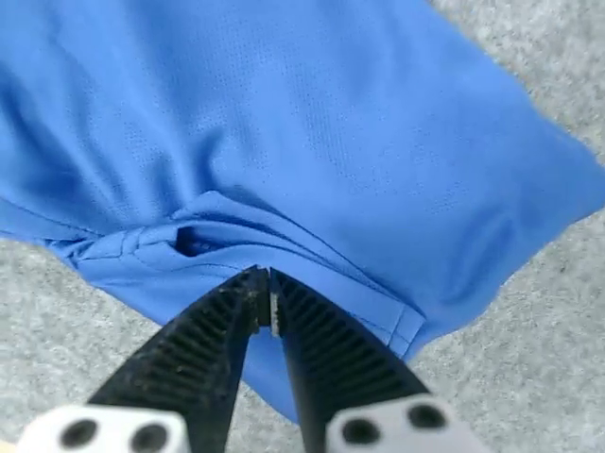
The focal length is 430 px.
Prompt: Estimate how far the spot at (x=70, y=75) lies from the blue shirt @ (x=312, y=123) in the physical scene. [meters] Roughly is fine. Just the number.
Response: 0.09

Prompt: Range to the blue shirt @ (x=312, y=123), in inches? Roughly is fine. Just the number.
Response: 6

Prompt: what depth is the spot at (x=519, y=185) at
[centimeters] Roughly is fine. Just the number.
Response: 16

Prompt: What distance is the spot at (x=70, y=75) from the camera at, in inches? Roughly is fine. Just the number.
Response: 6

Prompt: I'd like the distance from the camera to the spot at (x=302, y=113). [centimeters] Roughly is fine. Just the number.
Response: 16

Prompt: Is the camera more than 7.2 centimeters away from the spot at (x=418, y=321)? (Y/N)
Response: Y

